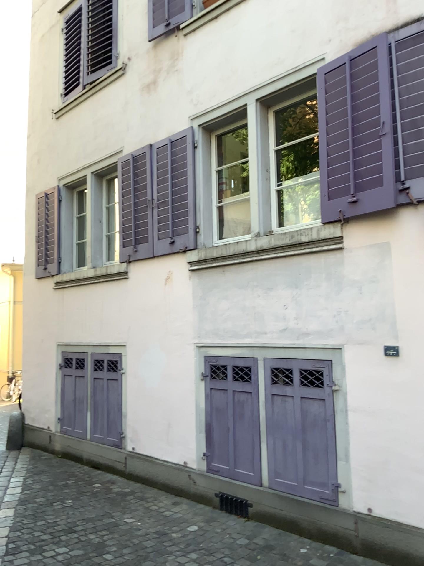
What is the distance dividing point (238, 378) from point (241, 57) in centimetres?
319

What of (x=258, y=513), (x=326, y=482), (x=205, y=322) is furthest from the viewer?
(x=205, y=322)

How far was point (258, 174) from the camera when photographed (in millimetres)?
4484

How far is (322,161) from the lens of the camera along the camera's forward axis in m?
3.94

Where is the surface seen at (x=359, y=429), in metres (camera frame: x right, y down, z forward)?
(1.14, 1.15, 3.65)

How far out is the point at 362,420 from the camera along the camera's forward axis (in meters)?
3.64

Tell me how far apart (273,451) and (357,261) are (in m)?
1.85

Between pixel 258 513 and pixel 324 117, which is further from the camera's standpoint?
pixel 258 513

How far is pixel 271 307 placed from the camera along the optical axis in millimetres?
4289

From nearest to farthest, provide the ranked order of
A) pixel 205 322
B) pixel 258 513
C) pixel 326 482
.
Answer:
1. pixel 326 482
2. pixel 258 513
3. pixel 205 322

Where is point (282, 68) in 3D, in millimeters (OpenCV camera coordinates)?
(638, -1945, 4293)

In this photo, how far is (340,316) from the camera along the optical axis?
382 cm

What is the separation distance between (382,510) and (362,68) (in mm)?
3358

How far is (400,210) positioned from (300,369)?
155 cm

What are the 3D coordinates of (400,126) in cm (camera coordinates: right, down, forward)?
(139, -116, 350)

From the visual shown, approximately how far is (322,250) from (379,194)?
26.5 inches

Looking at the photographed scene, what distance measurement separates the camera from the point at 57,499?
15.4 ft

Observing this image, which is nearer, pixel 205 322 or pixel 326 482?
pixel 326 482

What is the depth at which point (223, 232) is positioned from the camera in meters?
4.80

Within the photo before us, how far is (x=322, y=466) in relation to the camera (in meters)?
3.87

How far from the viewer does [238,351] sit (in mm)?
4527

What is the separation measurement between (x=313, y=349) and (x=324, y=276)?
623 mm
